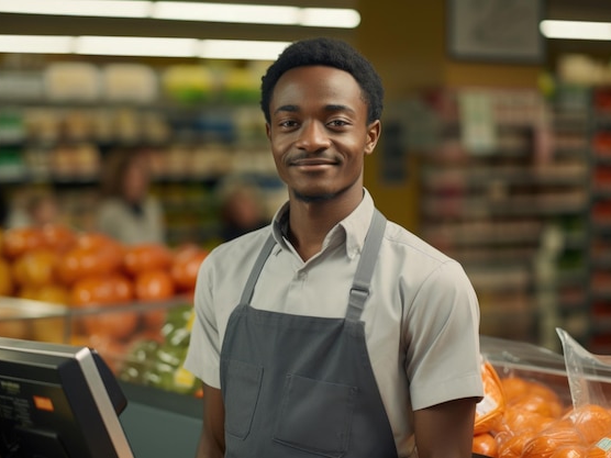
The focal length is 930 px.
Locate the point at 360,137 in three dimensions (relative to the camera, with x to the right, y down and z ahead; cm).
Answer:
(10, -17, 175)

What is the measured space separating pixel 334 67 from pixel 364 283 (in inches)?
16.0

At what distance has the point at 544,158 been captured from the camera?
31.4 feet

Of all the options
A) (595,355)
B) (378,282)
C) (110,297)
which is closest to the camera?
(378,282)

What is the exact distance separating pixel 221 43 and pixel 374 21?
11.7ft

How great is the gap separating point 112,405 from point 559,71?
11.6m

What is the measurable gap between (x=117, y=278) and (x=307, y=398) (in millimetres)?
2232

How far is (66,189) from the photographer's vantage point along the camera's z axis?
9192 mm

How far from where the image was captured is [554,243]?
9.53m

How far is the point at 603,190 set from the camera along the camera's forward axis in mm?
9859

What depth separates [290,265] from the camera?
1.82 metres

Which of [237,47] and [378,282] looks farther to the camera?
[237,47]

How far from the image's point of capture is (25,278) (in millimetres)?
3801

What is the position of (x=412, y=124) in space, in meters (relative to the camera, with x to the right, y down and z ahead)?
(1.03, -1.00, 8.89)

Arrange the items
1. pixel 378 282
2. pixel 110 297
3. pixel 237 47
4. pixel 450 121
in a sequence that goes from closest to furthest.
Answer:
1. pixel 378 282
2. pixel 110 297
3. pixel 450 121
4. pixel 237 47

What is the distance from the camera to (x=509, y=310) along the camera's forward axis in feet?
29.8

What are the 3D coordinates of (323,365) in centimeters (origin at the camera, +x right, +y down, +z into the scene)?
(3, 25, 169)

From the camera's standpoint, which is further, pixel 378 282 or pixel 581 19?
pixel 581 19

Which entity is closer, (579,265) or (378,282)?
(378,282)

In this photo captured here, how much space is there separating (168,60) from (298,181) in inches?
470

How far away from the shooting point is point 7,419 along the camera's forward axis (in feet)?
4.68

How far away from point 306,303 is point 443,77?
729 centimetres

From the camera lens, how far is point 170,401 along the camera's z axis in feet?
8.98
